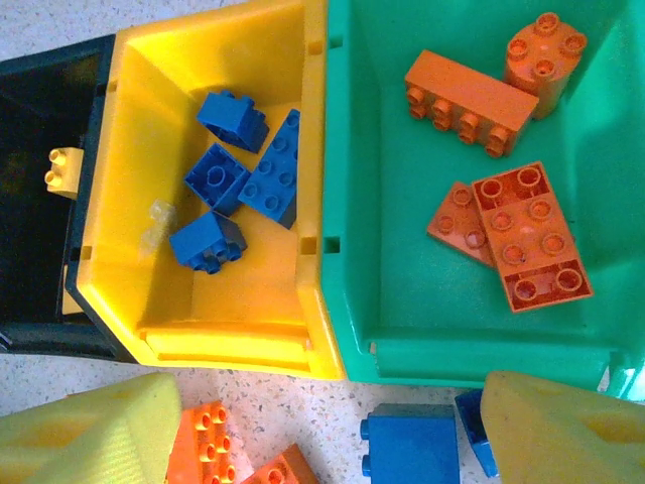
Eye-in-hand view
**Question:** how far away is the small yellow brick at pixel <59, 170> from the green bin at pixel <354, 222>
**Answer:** About 231 millimeters.

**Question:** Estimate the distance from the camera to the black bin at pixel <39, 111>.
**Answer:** About 278 millimeters.

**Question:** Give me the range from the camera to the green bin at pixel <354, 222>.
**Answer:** About 162 millimeters.

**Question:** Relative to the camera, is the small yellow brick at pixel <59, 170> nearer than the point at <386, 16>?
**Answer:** No.

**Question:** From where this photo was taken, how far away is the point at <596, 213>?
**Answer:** About 169 millimeters.

